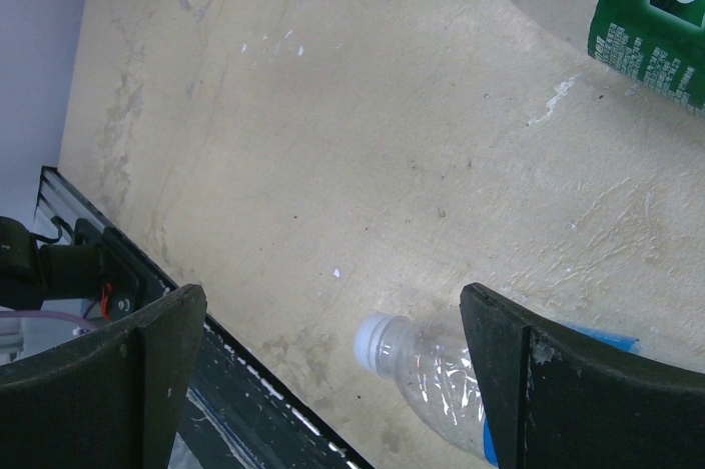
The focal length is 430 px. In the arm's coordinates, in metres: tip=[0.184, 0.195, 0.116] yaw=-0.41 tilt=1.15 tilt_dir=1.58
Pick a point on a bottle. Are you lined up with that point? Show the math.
Bottle: at (674, 42)
Spot straight below the gripper: (469, 287)
Gap right in the image: about 0.095 m
Gap up in the image: about 0.076 m
Image right, in the arm's axes = (cos(yaw), sin(yaw)) = (cos(-0.41), sin(-0.41)) = (0.917, -0.399)
Image up, in the arm's axes = (-sin(yaw), cos(yaw)) = (0.399, 0.917)
Move = gap right * image right + gap up * image up = 0.095 * (0.917, -0.399) + 0.076 * (0.399, 0.917) = (0.117, 0.032) m
New position = tip + move = (0.184, 0.195) + (0.117, 0.032) = (0.301, 0.227) m
Length of the move = sqrt(0.117^2 + 0.032^2) = 0.121 m
Lined up (within 0.02 m)? 0.121 >= 0.02, so no
